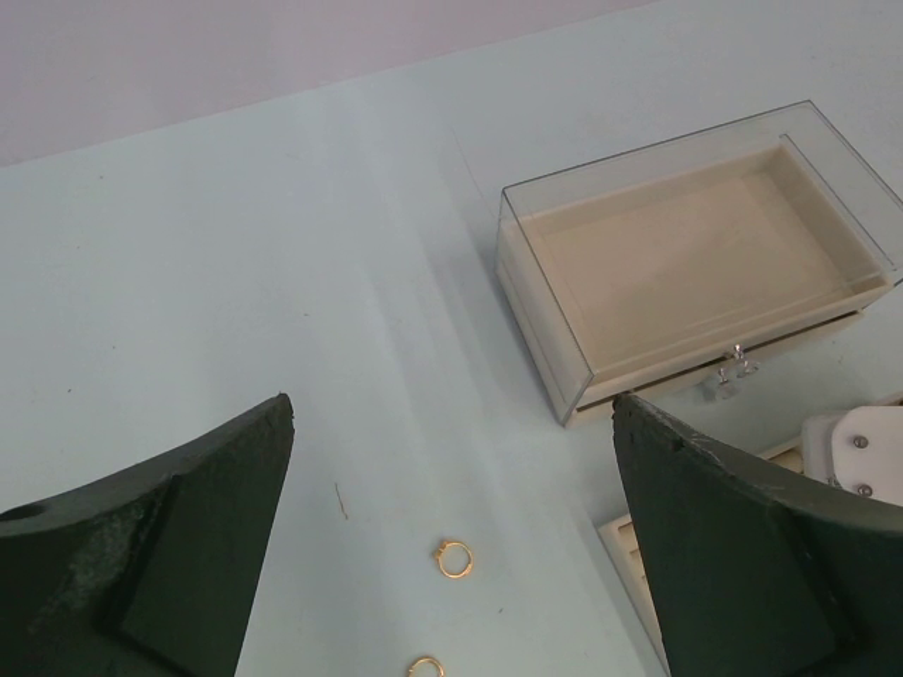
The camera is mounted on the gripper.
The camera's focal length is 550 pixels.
How far to the side of the end effector does the small glassy knob at pixel (731, 371) lie?
1. 18.6cm to the left
2. 18.6cm to the right
2. 18.6cm to the right

From the fingertips, how far forward (along the gripper axis) is the small glassy knob at pixel (731, 371)?
1. 23.6cm
2. 13.6cm
2. 13.6cm

